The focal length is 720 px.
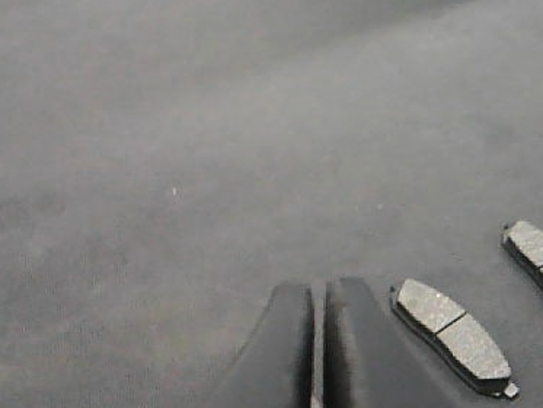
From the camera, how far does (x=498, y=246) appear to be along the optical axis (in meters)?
0.584

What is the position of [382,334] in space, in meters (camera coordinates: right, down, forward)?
(0.016, 0.019, 0.105)

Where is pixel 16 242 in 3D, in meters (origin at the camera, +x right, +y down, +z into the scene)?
(-0.203, 0.030, 0.596)

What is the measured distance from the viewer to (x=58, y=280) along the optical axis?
0.564 meters

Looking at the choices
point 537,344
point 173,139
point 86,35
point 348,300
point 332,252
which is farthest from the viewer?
point 86,35

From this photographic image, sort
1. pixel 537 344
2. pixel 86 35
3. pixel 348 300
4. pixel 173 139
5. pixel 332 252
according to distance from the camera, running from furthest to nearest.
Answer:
1. pixel 86 35
2. pixel 173 139
3. pixel 332 252
4. pixel 537 344
5. pixel 348 300

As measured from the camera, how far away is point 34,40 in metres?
0.848

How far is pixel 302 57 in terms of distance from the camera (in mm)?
818

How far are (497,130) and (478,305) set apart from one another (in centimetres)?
23.6

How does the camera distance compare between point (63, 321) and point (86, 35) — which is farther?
point (86, 35)

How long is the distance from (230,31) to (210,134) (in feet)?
0.707

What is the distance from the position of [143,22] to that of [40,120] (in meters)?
0.220

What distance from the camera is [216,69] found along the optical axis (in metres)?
0.799

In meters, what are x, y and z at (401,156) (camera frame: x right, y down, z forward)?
(0.123, -0.045, 0.674)

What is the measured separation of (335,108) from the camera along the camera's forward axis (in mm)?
738

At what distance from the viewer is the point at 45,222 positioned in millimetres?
613

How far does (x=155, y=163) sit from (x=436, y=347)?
1.013 ft

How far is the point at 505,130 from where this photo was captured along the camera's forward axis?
70.7cm

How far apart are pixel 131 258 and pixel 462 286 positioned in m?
0.260

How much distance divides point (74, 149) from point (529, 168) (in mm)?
428

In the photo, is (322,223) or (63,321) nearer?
(63,321)

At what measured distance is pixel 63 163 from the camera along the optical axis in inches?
26.47

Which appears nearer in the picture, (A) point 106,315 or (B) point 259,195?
(A) point 106,315
